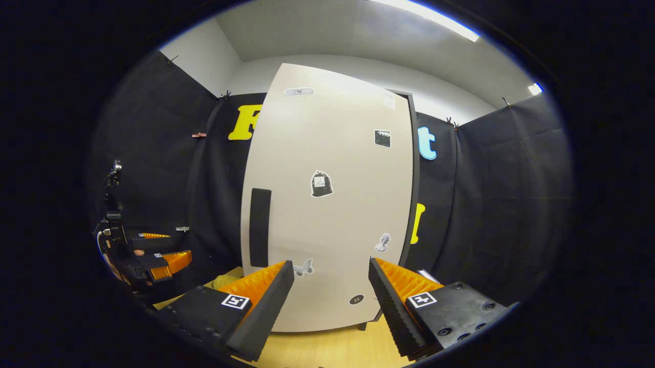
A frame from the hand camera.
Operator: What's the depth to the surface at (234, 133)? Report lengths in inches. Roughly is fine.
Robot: 34 in
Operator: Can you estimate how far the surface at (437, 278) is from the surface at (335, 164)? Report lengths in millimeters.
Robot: 1110 mm
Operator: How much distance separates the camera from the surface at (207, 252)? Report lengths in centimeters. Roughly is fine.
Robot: 74 cm
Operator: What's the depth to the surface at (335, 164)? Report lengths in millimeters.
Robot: 289 mm
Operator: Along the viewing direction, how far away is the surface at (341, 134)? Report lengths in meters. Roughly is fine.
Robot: 0.29 m
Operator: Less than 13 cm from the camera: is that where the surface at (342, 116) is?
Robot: no
